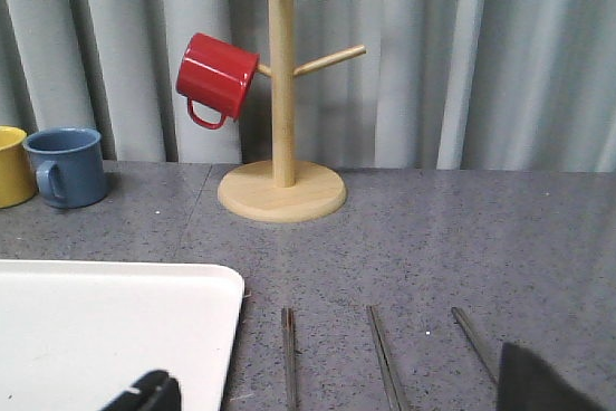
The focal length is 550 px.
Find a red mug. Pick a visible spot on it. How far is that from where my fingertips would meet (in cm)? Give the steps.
Where the fingertips would meet: pixel (346, 406), depth ≈ 11.7 cm
Red mug: pixel (215, 75), depth ≈ 55.5 cm
Ahead = object depth − fingertip depth = 55.5 − 11.7 = 43.8 cm
Right of the fingertips ≈ -12.0 cm
Down from the fingertips ≈ -21.2 cm
Distance = √(ahead² + right² + down²) = √(43.8² + (-12.0)² + (-21.2)²) = 50.1 cm
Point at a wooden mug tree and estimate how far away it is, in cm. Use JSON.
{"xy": [282, 189], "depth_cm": 62.9}
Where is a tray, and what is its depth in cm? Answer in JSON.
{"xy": [74, 330], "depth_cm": 42.7}
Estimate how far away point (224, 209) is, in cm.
60.7
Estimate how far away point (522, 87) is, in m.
0.681
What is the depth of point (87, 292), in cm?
46.9
